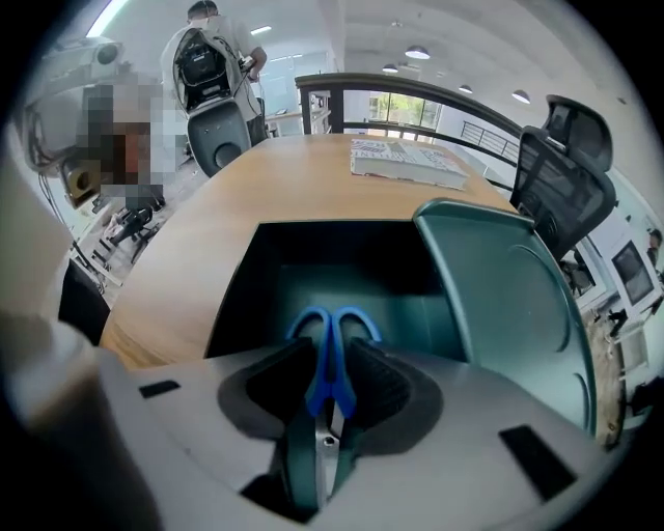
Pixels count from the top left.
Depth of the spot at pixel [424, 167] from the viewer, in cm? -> 24.8 cm.
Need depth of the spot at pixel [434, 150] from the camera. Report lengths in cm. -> 31.9 cm.
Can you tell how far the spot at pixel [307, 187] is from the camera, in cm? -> 25.6 cm.
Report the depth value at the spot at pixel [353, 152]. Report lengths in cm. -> 27.1 cm.
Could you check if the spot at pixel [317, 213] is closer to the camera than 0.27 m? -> Yes.
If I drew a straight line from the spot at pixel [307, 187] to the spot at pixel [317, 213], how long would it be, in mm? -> 82 mm.
